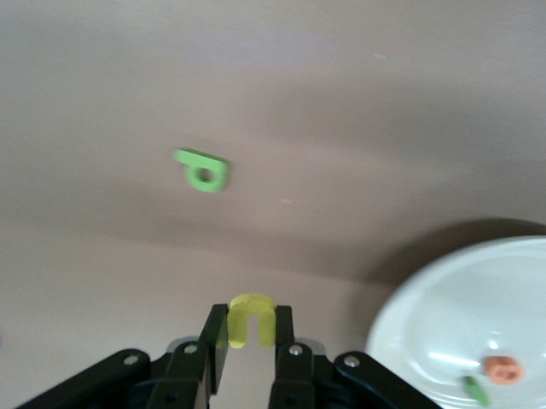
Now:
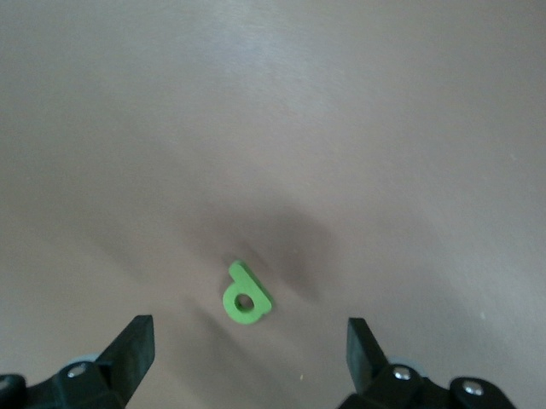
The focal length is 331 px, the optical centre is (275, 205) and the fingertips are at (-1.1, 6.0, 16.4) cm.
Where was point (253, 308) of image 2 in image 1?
[214, 174]
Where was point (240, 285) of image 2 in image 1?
[194, 165]
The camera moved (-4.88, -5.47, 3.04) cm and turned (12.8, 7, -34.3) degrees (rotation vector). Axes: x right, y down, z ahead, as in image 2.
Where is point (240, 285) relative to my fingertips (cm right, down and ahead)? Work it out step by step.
In image 1: (194, 165)
Lens distortion: small
With the camera's turn undone = (194, 165) rotated by (-12.8, -7, 34.3) degrees = (170, 184)
Shift in y = 184 - 285 = -101 px
Pixels from centre = 184 - 205 = -21 px
Depth = (focal length × move down - pixels from centre × move ahead) / shift = (331 × (-5.47) - (-21) × 3.04) / (-101) = (-1810.57 - (-63.84)) / (-101) = -1746.73 / (-101) = 17.3 cm
Right of the camera = (x - centre x) × depth / focal length = (240 - 275) × 17.3 / 331 = -1.8 cm
Down from the camera = (y - centre y) × depth / focal length = (285 - 205) × 17.3 / 331 = 4.2 cm
Offset = (right, down, depth) - fingertips = (-1.8, 4.2, 17.3) - (-1.1, 6.0, 16.4) = (-0.7, -1.8, 0.9) cm
Between the fingers? maybe
